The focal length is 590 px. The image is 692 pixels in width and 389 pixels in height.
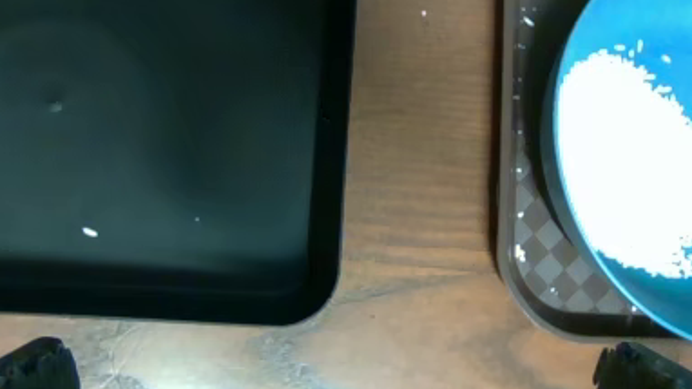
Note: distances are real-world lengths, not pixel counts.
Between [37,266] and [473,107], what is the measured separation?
223 mm

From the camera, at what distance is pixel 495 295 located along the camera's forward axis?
302mm

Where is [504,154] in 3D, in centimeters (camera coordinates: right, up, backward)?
(8.1, 2.1, -30.2)

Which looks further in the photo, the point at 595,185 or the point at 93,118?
the point at 595,185

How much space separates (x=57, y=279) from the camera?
262 millimetres

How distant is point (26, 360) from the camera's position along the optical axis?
8.3cm

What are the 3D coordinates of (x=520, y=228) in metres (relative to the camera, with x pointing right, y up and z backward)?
(0.089, -0.017, -0.304)

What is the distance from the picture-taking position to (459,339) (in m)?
0.30

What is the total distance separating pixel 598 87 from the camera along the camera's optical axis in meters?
0.31

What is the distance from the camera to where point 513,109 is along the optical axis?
305 mm

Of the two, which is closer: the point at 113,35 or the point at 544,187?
the point at 113,35

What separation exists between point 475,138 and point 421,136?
29mm

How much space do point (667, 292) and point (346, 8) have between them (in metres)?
0.22

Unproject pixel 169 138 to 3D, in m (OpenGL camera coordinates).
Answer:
(-0.083, 0.027, -0.276)

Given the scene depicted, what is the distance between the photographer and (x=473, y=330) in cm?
29.9

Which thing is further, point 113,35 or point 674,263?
point 674,263

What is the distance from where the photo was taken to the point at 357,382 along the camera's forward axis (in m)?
0.29

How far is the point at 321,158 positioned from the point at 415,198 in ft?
0.17

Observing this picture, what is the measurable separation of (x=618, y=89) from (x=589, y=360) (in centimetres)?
14.4

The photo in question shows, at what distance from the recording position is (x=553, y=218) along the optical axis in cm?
30.7

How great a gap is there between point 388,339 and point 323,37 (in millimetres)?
153
